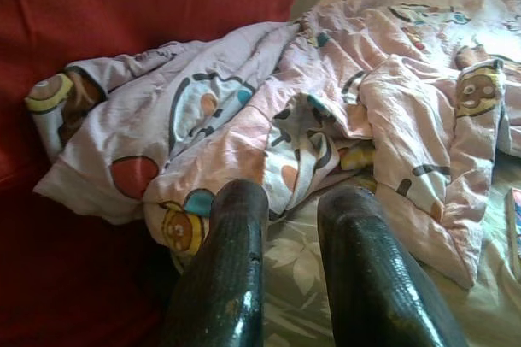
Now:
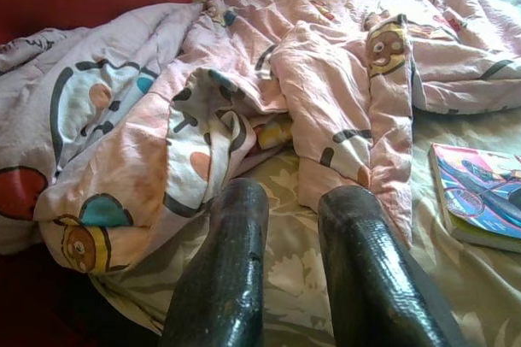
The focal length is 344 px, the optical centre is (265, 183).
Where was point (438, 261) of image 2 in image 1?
[501, 303]
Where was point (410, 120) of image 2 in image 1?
[491, 164]
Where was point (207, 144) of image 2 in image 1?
[296, 160]
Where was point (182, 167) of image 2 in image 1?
[274, 176]
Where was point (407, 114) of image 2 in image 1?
[489, 158]
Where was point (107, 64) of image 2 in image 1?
[216, 77]
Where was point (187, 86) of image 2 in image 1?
[287, 107]
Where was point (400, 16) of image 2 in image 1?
[496, 61]
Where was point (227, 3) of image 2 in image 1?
[321, 25]
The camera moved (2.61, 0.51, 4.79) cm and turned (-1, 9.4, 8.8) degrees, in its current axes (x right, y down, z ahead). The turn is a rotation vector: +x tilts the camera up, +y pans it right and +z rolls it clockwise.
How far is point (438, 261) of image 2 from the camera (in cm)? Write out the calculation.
In image 1: (501, 303)
Lens distortion: small
Without the rotation = (501, 303) rotated by (1, -9.4, -8.8) degrees = (438, 256)
Parallax in y = 256 - 261 = -5 px, too small to triangulate
Depth: about 32.3 cm
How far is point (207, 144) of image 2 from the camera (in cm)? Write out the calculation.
In image 1: (296, 160)
Lens distortion: small
Without the rotation = (296, 160) rotated by (1, -9.4, -8.8) degrees = (235, 154)
Parallax in x = 235 - 207 = 28 px
Pixels from centre = 235 - 265 = -30 px
Depth = (focal length * move right - pixels from centre * move ahead) / parallax = (344 * 2.61 - (-30) * 4.79) / 28 = (897.84 - (-143.7)) / 28 = 1041.54 / 28 = 37.2 cm
